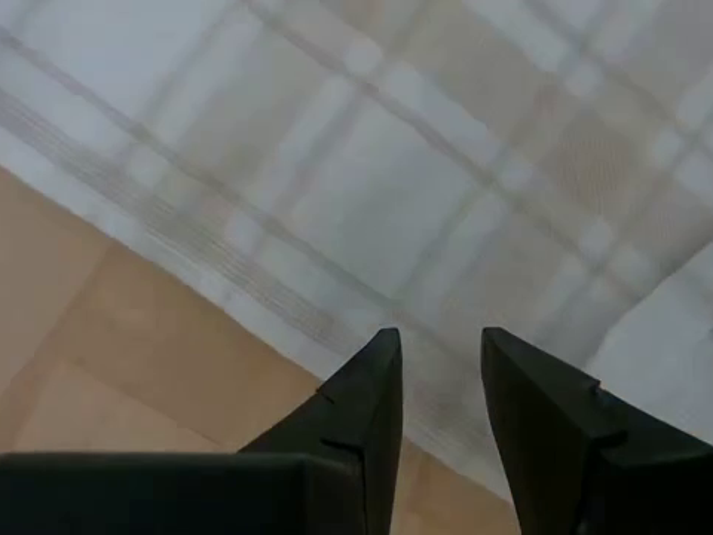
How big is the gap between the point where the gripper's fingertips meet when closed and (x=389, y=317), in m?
0.024

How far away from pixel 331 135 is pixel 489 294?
2.31 inches

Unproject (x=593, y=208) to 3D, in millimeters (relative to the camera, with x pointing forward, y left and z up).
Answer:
(124, -64, 16)

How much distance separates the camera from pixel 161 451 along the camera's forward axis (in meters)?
0.133

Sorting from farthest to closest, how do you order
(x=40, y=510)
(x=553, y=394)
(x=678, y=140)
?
(x=678, y=140) > (x=553, y=394) > (x=40, y=510)

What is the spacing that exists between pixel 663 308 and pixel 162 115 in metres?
0.142

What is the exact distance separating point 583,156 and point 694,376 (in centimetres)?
7.0

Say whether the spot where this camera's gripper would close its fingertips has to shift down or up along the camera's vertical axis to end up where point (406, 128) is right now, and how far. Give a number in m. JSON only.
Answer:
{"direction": "up", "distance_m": 0.056}

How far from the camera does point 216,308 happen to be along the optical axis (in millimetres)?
129

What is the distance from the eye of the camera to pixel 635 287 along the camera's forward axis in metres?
0.126

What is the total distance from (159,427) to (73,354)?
29 millimetres

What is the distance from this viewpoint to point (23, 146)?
127 millimetres

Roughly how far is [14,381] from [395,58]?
130mm

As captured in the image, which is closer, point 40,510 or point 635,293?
point 40,510

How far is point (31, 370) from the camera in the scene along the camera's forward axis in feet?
0.433

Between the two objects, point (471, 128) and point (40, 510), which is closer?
point (40, 510)

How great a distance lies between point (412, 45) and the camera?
0.122 meters

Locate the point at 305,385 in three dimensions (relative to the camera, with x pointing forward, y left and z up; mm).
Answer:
(131, 14, -32)

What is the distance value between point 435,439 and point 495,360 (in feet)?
0.166

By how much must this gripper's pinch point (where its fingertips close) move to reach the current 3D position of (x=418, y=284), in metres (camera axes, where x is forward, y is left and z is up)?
(0.019, 0.002, 0.016)

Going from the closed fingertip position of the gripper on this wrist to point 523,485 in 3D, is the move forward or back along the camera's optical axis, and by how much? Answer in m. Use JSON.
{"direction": "back", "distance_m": 0.029}

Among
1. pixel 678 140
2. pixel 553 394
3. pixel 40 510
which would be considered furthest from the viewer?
pixel 678 140

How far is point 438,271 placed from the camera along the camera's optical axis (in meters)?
0.127

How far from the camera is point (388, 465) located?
8.1 cm

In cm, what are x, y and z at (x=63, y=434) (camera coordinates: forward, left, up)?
(13.3, 7.8, -4.5)

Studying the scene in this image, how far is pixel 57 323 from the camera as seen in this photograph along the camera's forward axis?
131 millimetres
